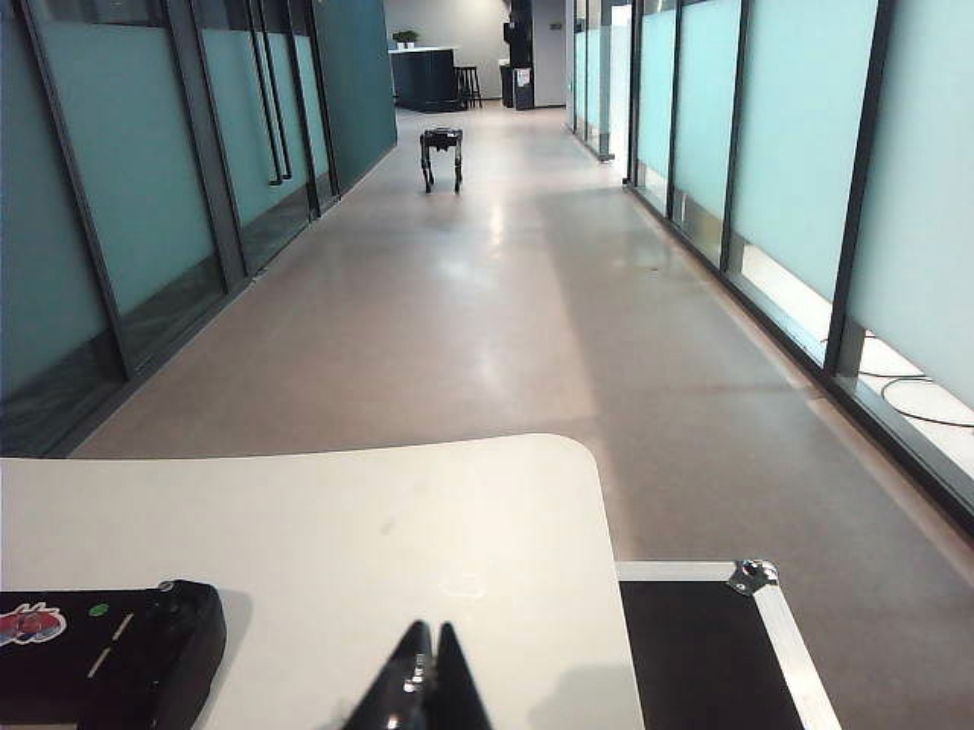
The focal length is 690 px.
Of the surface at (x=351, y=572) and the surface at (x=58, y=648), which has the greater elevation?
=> the surface at (x=58, y=648)
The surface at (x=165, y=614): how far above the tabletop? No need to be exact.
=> 39 mm
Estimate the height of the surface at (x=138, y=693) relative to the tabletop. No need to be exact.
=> 35 mm
